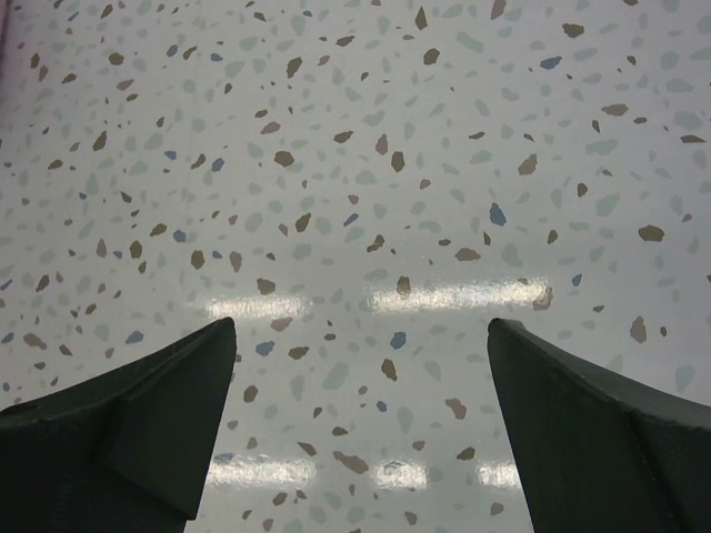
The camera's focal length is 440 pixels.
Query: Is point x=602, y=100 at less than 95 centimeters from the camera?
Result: Yes.
